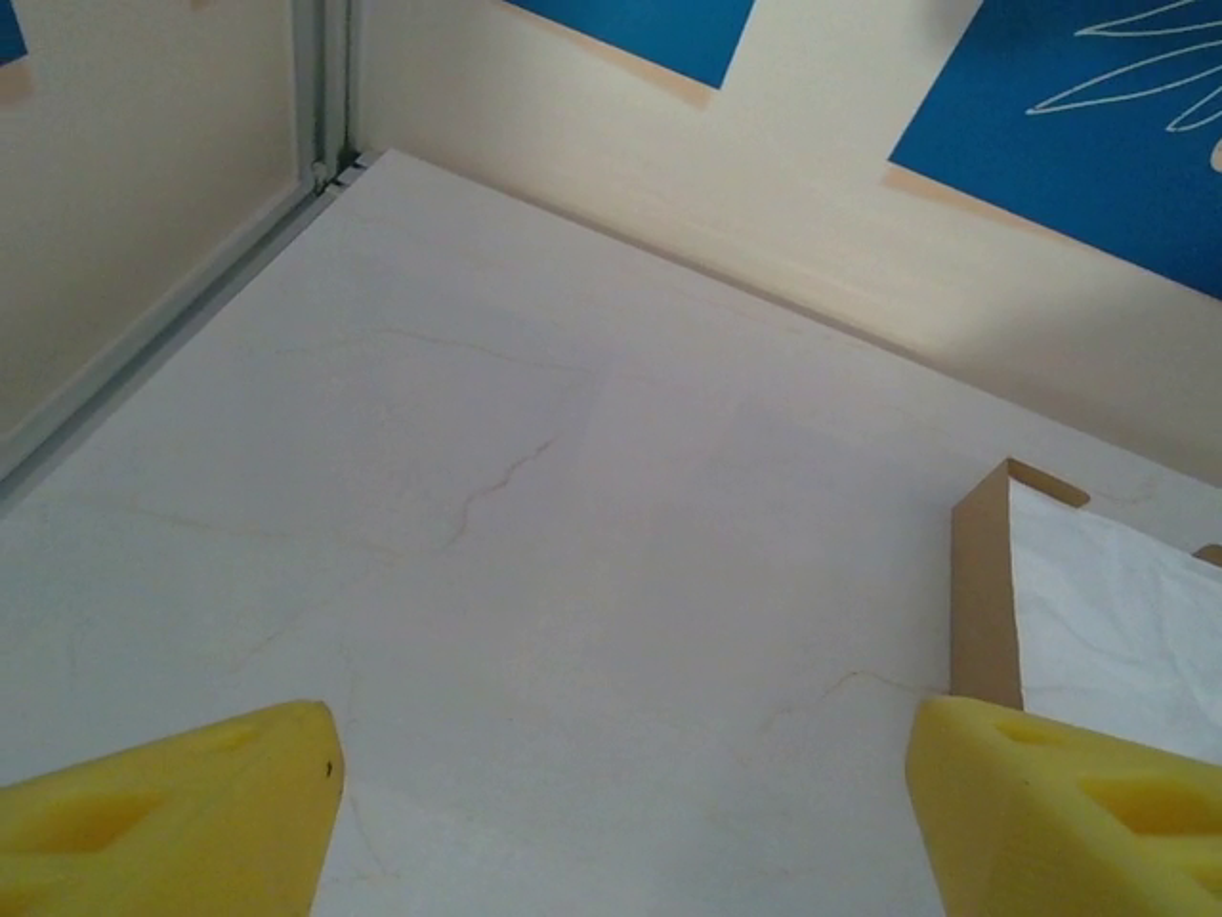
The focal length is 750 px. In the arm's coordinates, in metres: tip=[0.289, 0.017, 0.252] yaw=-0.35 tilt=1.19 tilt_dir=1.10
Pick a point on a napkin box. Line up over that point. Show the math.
Napkin box: at (1089, 595)
Going straight down, the gripper lands: below the picture
Gap right in the picture ≈ 0.333 m
Gap up in the picture ≈ 0.183 m
Picture right, in the arm's axes = (cos(yaw), sin(yaw)) = (cos(-0.35), sin(-0.35)) = (0.939, -0.343)
Picture up, in the arm's axes = (-sin(yaw), cos(yaw)) = (0.343, 0.939)
Move = gap right × picture right + gap up × picture up = 0.333 × (0.939, -0.343) + 0.183 × (0.343, 0.939) = (0.375, 0.058) m
Target = tip + move = (0.289, 0.017) + (0.375, 0.058) = (0.664, 0.075) m
Length of the move = √(0.375² + 0.058²) = 0.379 m
Already lined up (within 0.02 m)? 0.379 ≥ 0.02, so no
